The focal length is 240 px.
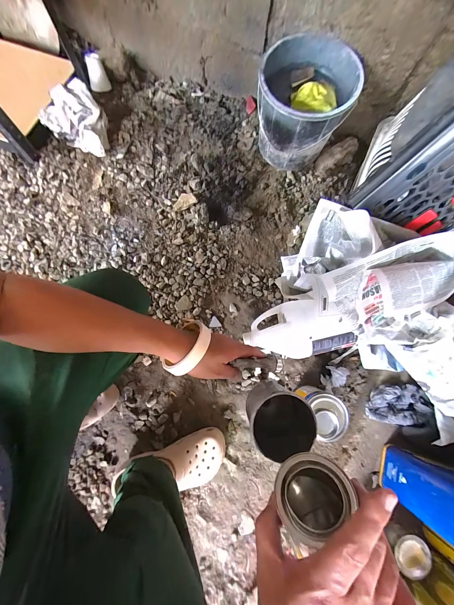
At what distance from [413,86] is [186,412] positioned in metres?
1.08

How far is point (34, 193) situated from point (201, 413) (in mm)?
950

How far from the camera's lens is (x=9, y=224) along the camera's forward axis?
0.80 m

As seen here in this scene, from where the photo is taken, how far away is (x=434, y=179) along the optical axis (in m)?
0.45

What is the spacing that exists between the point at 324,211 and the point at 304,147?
0.26 m

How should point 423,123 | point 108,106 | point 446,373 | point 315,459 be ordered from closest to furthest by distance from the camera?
point 315,459
point 423,123
point 446,373
point 108,106

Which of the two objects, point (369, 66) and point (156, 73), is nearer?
point (369, 66)

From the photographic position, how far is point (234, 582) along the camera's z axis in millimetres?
575

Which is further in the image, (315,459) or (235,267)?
(235,267)

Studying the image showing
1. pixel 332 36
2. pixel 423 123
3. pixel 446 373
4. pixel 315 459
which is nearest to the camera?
pixel 315 459

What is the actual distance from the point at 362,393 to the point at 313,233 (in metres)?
0.46

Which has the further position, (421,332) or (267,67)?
(267,67)

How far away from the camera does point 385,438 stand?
60.0cm

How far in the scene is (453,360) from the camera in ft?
1.64

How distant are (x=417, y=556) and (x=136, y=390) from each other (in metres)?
0.75

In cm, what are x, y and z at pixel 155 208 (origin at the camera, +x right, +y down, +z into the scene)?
(-24.6, -32.4, 82.4)

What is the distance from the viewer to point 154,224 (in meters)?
0.81

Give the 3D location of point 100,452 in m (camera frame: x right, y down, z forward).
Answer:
(-0.341, 0.405, 0.644)

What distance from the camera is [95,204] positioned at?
811 millimetres

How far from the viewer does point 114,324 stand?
1.081 feet

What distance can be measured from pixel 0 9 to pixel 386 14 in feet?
4.73

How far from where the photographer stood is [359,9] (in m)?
0.58

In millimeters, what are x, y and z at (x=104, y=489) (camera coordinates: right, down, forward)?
(-318, 484, 621)
